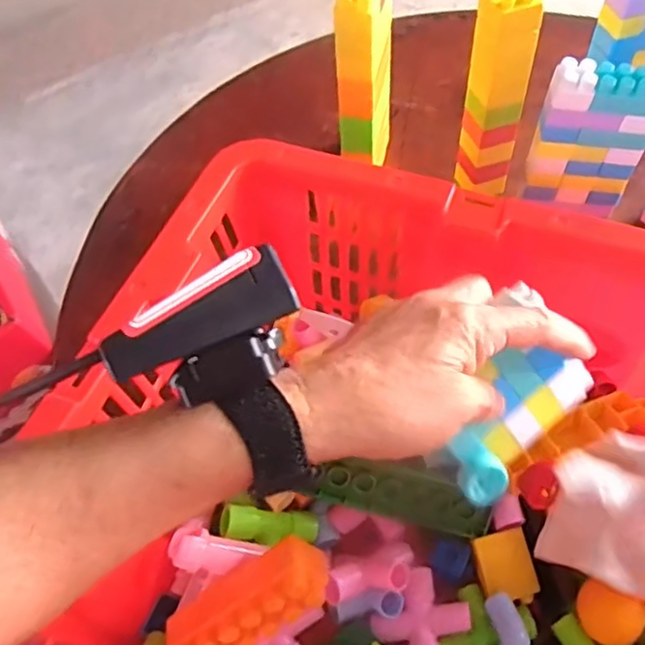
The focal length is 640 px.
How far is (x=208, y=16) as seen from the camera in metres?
1.597

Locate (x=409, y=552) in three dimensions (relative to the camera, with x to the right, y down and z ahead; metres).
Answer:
(0.054, 0.140, 0.392)

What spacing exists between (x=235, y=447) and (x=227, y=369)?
28 mm

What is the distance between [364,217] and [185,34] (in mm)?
1391

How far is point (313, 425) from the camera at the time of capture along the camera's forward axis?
0.793 ft

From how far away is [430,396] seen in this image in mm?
253

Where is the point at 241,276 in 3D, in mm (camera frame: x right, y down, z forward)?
(-29, -17, 243)

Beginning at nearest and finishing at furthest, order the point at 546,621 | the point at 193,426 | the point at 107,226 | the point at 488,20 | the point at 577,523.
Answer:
the point at 193,426 < the point at 577,523 < the point at 546,621 < the point at 488,20 < the point at 107,226

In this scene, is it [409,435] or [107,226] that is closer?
[409,435]

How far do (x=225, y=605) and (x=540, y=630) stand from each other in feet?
0.592

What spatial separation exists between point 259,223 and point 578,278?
20.6cm

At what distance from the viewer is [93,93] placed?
1459 mm

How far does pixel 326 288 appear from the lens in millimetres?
456

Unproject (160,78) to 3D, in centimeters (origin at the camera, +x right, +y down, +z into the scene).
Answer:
(-37.1, -56.8, 151.4)

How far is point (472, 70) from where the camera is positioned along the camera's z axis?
447mm

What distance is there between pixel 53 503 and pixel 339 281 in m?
0.255

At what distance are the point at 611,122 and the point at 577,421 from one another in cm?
19.3

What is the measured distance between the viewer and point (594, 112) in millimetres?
380

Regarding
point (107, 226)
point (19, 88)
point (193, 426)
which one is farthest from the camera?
point (19, 88)

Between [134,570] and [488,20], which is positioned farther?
[488,20]

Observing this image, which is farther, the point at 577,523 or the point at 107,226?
the point at 107,226

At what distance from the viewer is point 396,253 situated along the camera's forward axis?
413 millimetres

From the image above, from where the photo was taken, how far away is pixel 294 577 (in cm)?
33.4
